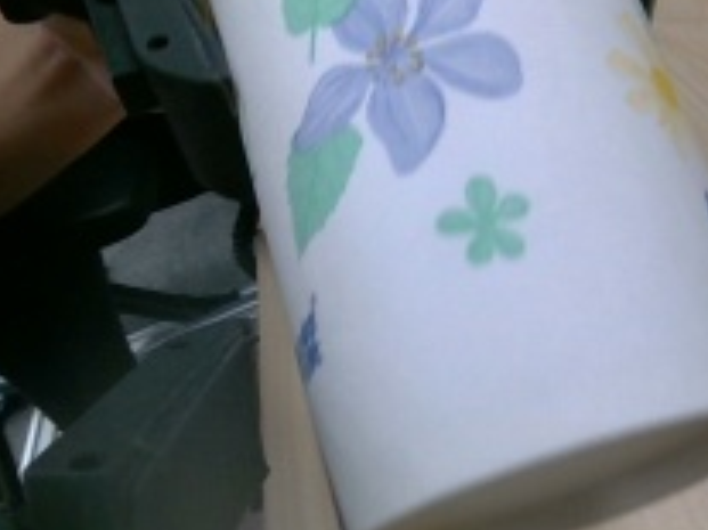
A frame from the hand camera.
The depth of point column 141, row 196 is 17 in.
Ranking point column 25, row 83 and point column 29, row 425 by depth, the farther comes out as point column 29, row 425.
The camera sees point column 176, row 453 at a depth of 4 in.
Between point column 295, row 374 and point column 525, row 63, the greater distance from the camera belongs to point column 295, row 374.
